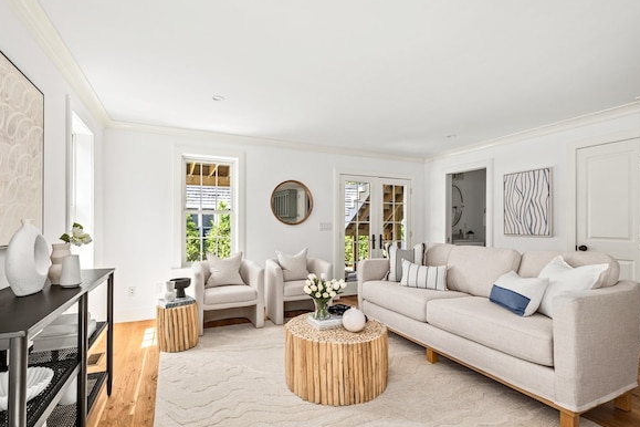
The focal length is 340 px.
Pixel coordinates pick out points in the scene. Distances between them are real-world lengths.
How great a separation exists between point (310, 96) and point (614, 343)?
2.89 m

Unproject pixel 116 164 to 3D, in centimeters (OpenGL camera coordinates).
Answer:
(-243, 58, -404)

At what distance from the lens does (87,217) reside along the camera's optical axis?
3.43 metres

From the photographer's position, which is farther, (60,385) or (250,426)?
(250,426)

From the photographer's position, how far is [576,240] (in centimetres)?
398

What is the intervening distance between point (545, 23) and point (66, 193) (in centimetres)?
348

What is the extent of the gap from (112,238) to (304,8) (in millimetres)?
3457

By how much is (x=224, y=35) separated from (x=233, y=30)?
10cm

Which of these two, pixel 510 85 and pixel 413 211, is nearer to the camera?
pixel 510 85

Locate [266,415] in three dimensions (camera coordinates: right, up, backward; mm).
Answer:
(-329, -1243, -2079)

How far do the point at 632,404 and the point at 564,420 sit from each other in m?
0.77

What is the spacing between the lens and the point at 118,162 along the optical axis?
4055mm

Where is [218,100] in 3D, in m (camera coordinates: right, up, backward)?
(-0.99, 1.09, -3.33)

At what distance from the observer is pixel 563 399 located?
1.96 m

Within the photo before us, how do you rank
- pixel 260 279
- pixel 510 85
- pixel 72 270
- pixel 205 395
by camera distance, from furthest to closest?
pixel 260 279, pixel 510 85, pixel 205 395, pixel 72 270

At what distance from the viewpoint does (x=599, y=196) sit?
3780mm

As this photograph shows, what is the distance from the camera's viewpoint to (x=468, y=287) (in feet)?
11.2

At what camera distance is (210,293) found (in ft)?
11.7

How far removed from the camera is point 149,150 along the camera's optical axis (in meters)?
4.22

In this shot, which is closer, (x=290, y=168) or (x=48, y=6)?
(x=48, y=6)

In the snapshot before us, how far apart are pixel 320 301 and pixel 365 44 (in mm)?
1846

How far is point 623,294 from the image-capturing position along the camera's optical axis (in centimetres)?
213

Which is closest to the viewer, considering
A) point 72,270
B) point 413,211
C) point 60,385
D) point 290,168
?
point 60,385
